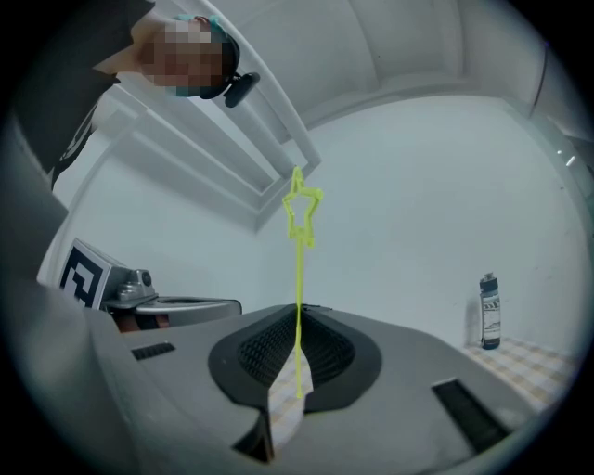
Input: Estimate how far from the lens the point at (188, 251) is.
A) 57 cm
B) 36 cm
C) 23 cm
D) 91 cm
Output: A) 57 cm
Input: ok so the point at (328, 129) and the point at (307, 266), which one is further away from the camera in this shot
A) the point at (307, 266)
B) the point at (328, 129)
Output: B) the point at (328, 129)
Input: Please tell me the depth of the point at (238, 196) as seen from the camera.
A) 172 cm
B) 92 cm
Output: B) 92 cm
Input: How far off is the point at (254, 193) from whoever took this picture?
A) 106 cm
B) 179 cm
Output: A) 106 cm
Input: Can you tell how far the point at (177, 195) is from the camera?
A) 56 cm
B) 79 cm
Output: A) 56 cm
